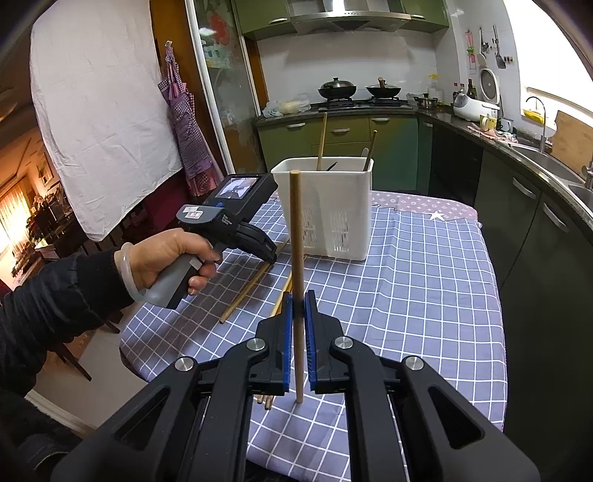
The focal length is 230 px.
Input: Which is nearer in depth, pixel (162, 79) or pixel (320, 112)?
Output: pixel (162, 79)
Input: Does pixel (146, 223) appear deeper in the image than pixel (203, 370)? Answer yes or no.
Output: Yes.
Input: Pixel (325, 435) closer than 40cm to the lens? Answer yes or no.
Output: Yes.
